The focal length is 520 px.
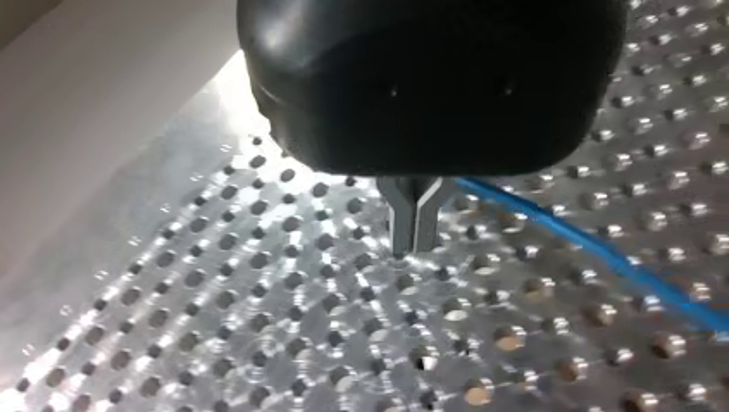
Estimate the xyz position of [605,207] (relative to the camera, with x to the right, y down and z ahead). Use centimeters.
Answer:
(8.6, 0.1, 18.5)

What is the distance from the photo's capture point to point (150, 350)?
200 millimetres

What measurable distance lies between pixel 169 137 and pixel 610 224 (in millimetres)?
214

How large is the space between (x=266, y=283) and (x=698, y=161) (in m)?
0.166

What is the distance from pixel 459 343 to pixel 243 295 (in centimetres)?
8.6

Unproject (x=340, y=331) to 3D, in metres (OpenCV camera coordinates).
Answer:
(-0.009, 0.045, 0.184)

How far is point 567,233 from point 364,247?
7.4 centimetres

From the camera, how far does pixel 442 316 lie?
0.583 feet

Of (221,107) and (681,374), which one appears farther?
(221,107)

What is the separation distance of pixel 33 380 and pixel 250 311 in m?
0.092

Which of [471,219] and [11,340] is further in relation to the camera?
[11,340]

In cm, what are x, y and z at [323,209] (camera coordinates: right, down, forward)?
(-1.7, 0.1, 22.0)

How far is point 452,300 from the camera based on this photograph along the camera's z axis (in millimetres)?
180

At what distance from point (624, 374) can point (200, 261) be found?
16.3cm

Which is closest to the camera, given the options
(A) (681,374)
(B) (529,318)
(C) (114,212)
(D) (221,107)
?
(A) (681,374)

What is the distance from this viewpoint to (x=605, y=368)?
0.154m

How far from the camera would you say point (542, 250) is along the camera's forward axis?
18.2 centimetres

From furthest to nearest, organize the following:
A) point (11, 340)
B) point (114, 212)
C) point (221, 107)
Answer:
point (221, 107)
point (114, 212)
point (11, 340)

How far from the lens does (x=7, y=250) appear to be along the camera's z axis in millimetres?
276

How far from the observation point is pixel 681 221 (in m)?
0.175

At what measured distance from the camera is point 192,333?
0.657 feet

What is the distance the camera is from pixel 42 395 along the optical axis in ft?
0.660

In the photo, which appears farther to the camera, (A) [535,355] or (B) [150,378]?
(B) [150,378]
